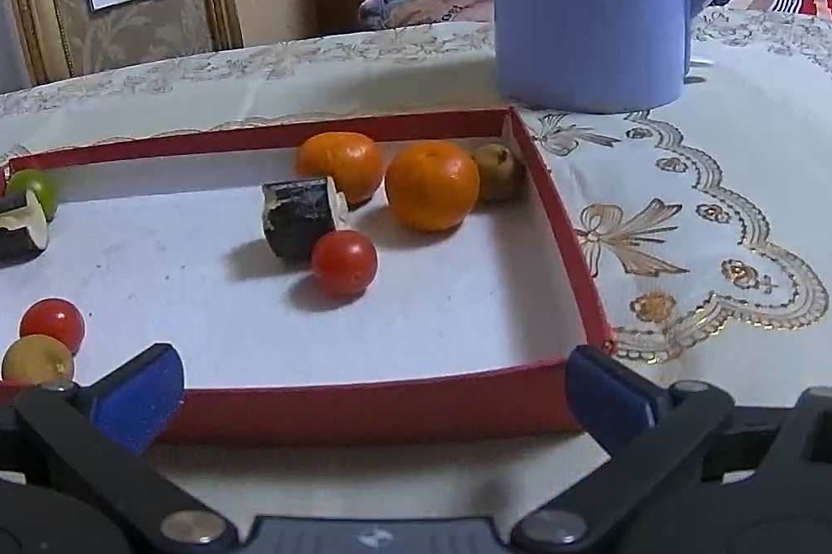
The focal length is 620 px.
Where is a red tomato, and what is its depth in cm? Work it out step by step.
Location: (342, 260)
Edges: (310, 262), (377, 262)
Span in pixels = 377 - 310 = 67 px
True span ≈ 2.7 cm
Distance = focal length × true span / span in pixels = 620 × 2.7 / 67 = 25.0 cm
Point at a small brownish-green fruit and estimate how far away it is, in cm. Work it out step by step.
Location: (498, 167)
Edges: (495, 143), (505, 201)
Span in pixels = √((505 - 495)² + (201 - 143)²) = 59 px
True span ≈ 2.9 cm
Distance = focal length × true span / span in pixels = 620 × 2.9 / 59 = 30.5 cm
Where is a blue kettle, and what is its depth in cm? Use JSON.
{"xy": [595, 7], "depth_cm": 38.1}
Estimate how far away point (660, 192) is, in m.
0.294
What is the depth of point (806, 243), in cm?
23.6
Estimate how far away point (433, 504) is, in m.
0.159
